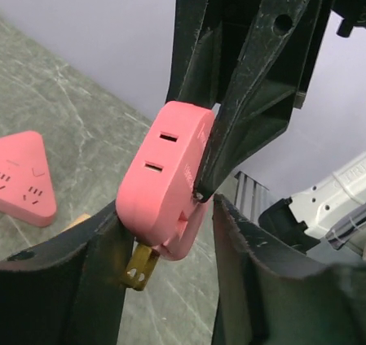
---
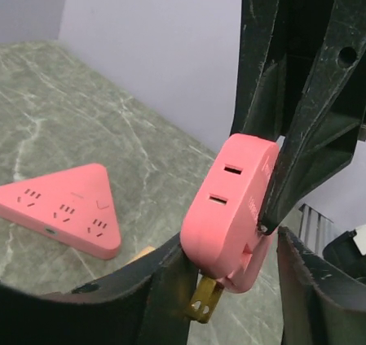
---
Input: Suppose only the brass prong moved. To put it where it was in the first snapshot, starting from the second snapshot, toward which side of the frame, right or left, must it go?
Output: left
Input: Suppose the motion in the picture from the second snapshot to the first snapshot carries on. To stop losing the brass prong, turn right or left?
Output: left
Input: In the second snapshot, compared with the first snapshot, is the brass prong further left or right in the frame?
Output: right
